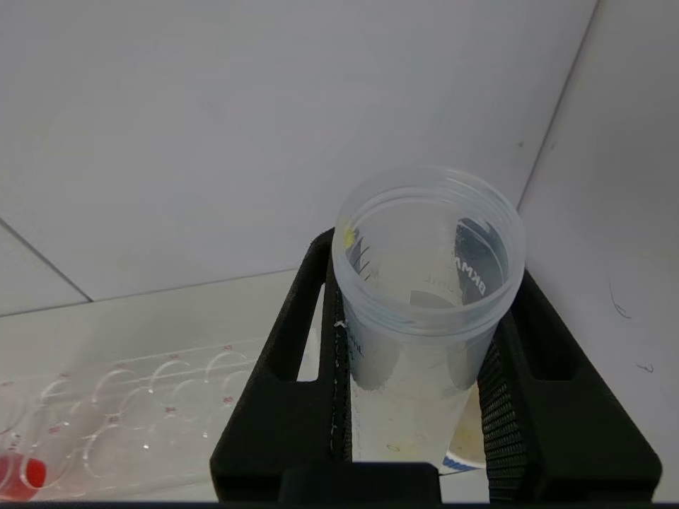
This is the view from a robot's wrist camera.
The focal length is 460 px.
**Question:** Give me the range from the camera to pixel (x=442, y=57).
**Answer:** approx. 271 mm

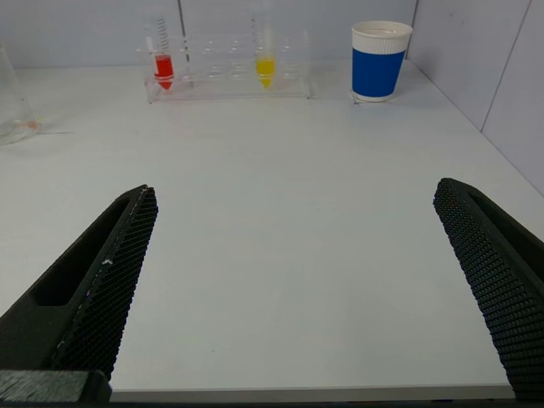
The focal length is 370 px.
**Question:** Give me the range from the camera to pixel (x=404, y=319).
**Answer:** approx. 245 mm

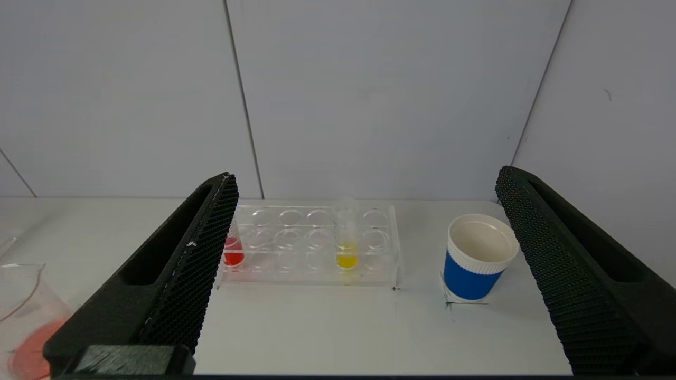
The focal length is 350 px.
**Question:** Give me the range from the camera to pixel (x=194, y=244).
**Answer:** approx. 90 mm

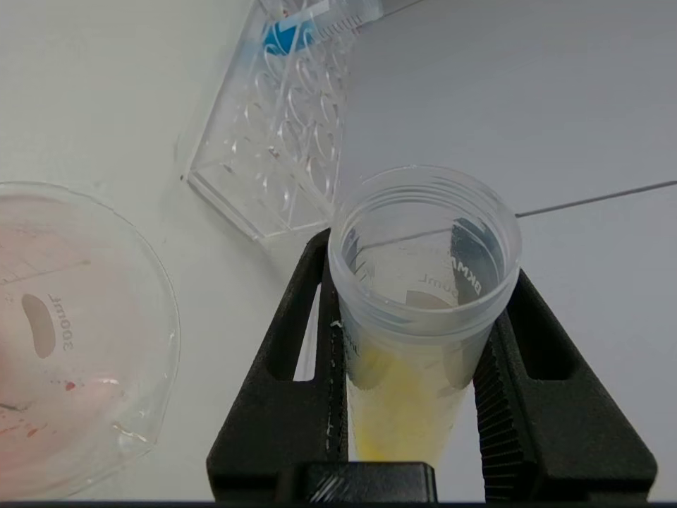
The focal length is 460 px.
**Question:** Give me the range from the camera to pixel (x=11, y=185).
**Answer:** approx. 218 mm

